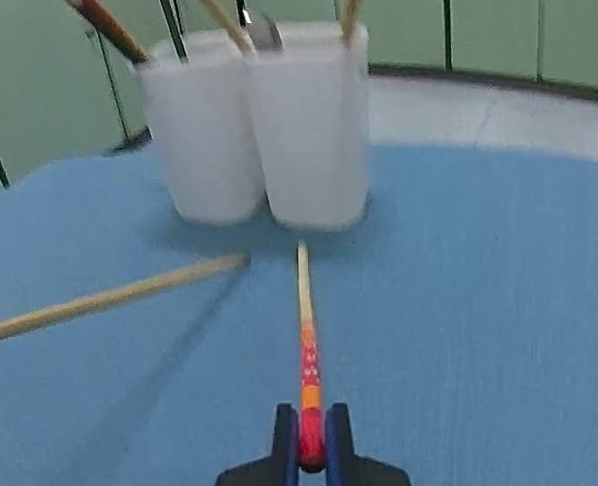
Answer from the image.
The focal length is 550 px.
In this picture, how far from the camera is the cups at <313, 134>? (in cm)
32.4 cm.
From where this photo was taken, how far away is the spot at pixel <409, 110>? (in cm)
185.6 cm.
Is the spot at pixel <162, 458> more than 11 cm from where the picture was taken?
Yep.
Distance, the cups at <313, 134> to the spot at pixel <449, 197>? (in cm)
12.0 cm.
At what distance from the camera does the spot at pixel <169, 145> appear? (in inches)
14.2 in.
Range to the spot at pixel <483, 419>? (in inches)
8.9 in.
